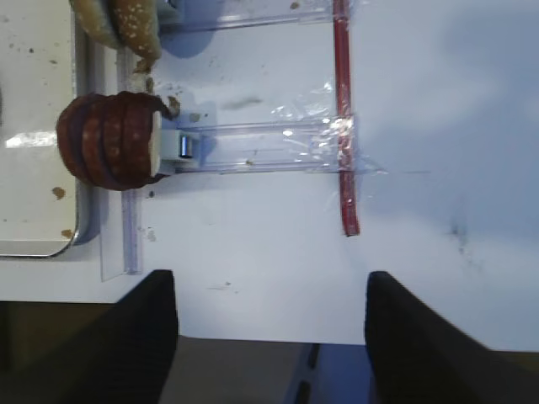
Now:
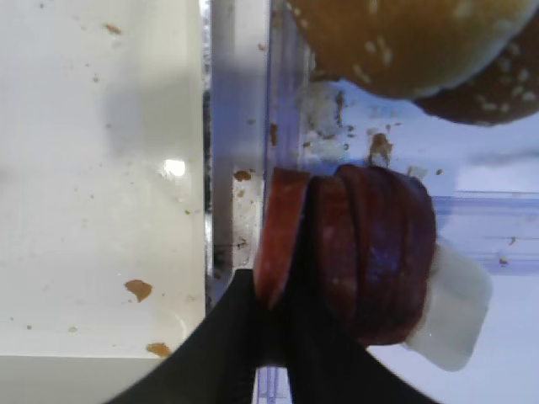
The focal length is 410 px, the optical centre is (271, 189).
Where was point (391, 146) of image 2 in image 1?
[179, 103]
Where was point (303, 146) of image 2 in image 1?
hidden
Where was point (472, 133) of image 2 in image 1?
[218, 93]
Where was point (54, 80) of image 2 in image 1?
[31, 86]
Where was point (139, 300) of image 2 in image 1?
[59, 199]
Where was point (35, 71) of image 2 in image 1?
[24, 83]
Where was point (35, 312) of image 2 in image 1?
[8, 210]
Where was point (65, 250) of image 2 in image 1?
[26, 171]
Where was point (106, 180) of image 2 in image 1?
[47, 131]
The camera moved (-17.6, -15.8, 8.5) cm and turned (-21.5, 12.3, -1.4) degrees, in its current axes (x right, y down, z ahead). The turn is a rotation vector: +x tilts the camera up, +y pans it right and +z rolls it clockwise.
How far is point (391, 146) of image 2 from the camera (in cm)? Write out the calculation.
Match in image 1: (179, 103)
Lens distortion: small
Corrected for the turn = (179, 103) rotated by (21.5, -12.3, 1.4) degrees = (57, -102)
Shift in x = 57 - 391 = -334 px
Pixels from centre = 57 - 271 = -214 px
Depth = (focal length * move right - pixels from centre * move ahead) / shift = (410 * (-17.6) - (-214) * 8.5) / (-334) = (-7216 - (-1819)) / (-334) = -5397 / (-334) = 16.2 cm
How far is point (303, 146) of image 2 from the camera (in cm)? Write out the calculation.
Match in image 1: hidden, so can't triangulate
Depth by eye ≈ 16.0 cm
